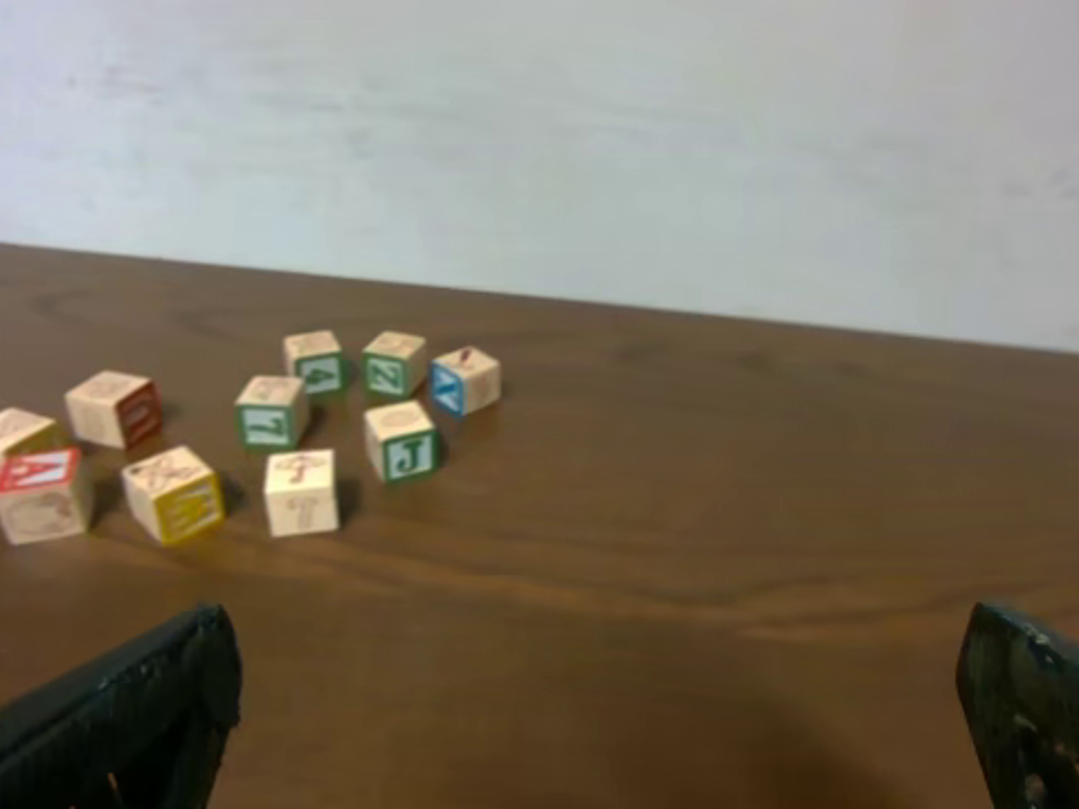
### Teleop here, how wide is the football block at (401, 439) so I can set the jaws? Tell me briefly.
Somewhere near 36 millimetres.

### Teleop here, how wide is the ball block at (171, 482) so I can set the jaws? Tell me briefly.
Somewhere near 40 millimetres.

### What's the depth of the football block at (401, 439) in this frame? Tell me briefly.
Somewhere near 377 millimetres.

